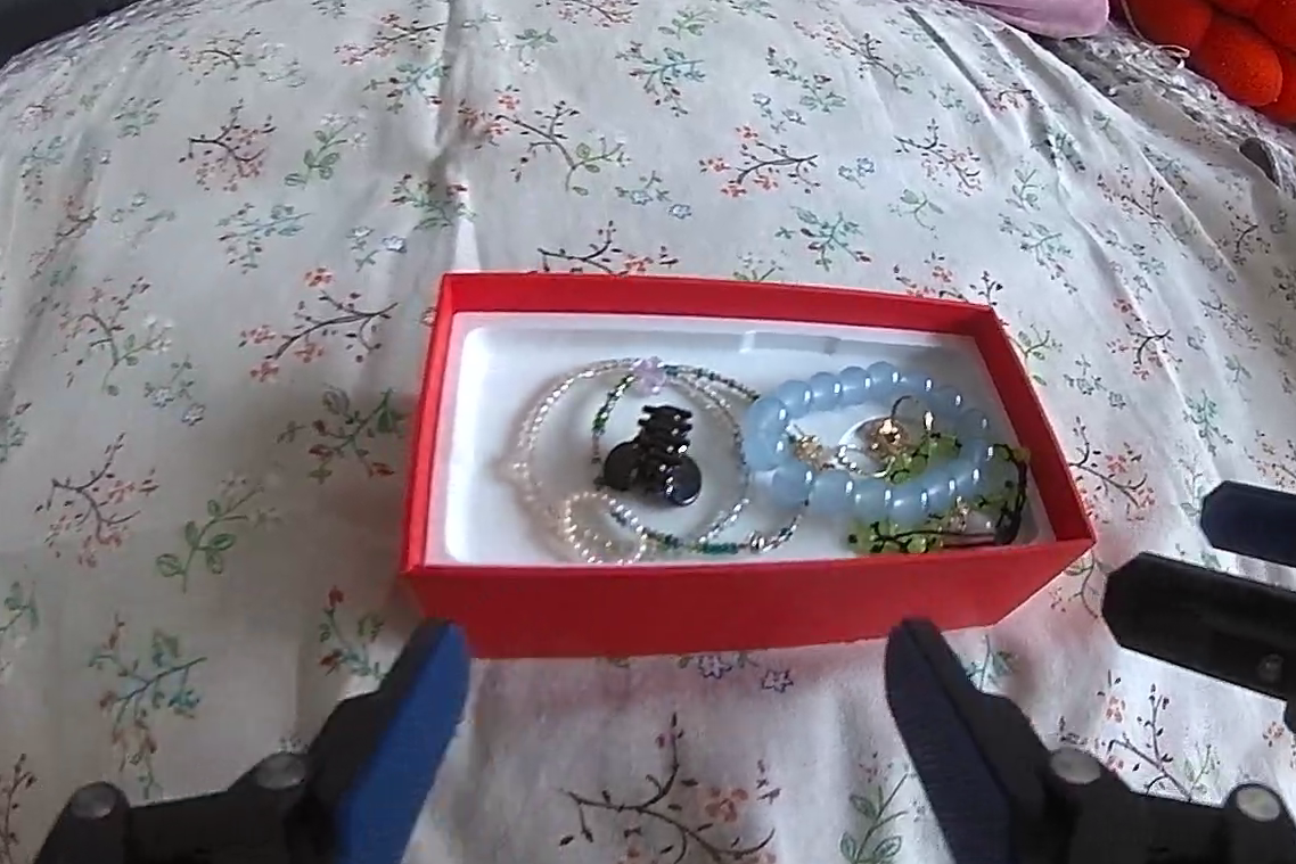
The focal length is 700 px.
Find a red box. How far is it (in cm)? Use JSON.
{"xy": [572, 609], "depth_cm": 15.7}
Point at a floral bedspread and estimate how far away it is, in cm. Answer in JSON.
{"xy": [97, 501], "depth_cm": 17.9}
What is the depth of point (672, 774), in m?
0.168
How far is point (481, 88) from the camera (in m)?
0.296
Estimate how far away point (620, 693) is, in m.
0.180
